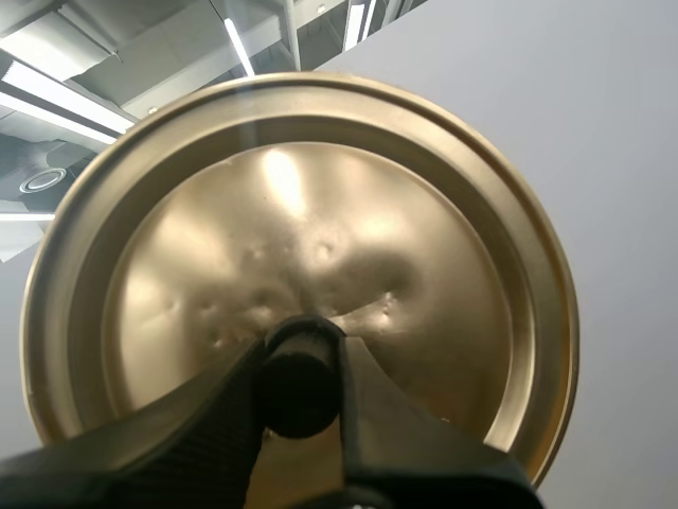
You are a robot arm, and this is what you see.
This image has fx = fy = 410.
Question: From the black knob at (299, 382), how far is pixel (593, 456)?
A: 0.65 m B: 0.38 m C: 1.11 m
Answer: B: 0.38 m

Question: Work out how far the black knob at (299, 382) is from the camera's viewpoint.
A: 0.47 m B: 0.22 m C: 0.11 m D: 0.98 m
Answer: C: 0.11 m

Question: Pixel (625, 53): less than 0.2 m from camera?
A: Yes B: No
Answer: B: No

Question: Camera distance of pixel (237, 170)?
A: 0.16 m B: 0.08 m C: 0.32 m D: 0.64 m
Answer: A: 0.16 m

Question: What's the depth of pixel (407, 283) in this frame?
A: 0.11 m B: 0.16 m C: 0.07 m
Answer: B: 0.16 m

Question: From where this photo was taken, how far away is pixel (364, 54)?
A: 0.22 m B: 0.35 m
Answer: B: 0.35 m

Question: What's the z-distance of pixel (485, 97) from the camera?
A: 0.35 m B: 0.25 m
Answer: A: 0.35 m

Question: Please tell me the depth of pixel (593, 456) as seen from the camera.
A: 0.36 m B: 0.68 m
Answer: A: 0.36 m

